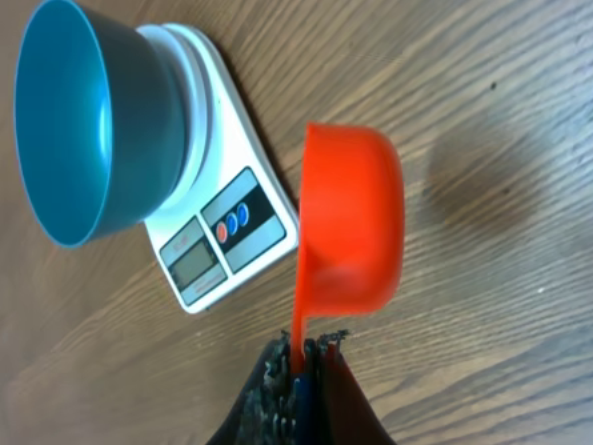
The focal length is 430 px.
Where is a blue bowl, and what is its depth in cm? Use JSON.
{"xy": [84, 125], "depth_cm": 36.7}
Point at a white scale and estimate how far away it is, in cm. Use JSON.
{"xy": [224, 225], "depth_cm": 31.7}
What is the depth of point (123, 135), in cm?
24.8
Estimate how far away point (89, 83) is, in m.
0.35
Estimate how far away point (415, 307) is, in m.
0.24
